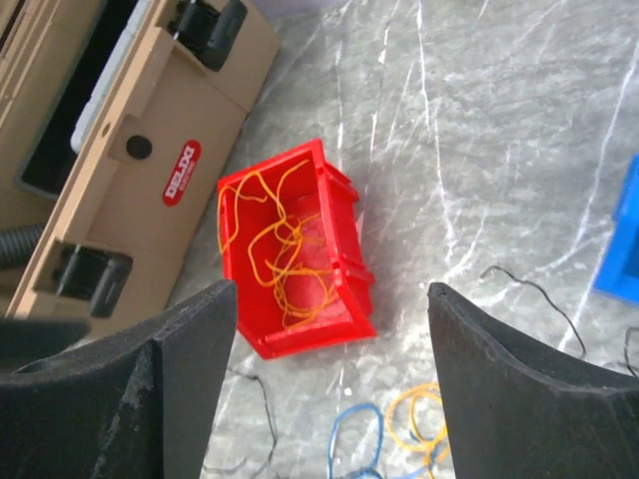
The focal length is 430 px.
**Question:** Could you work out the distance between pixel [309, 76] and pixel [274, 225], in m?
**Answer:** 0.190

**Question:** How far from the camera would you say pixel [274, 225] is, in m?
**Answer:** 0.483

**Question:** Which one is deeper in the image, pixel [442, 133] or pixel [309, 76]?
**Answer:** pixel [309, 76]

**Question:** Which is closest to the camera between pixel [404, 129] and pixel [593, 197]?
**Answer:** pixel [593, 197]

